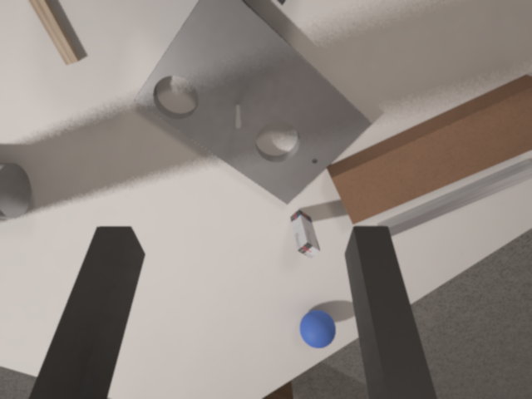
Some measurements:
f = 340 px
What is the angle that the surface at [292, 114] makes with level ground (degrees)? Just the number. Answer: 0
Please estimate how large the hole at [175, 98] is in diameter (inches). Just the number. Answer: 1.7
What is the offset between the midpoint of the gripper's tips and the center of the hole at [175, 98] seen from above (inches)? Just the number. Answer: 2.7
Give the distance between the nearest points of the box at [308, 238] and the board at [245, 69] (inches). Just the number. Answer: 1.0
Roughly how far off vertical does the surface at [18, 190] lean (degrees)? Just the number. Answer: 0
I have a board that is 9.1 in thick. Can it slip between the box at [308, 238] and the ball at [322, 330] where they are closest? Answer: no
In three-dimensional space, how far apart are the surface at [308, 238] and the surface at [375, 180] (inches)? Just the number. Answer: 3.9
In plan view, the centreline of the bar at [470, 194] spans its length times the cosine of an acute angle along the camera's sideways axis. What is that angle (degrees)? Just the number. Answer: 28
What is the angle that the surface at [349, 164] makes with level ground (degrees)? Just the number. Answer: 90
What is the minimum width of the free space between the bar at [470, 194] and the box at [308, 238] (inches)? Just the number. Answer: 3.7
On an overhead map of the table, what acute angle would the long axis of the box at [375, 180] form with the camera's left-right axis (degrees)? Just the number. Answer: 27
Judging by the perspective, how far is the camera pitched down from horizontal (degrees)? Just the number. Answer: 55
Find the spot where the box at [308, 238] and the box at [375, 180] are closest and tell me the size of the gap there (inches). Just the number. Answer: 1.8
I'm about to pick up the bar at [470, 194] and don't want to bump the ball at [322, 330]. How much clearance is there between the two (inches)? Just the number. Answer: 6.3
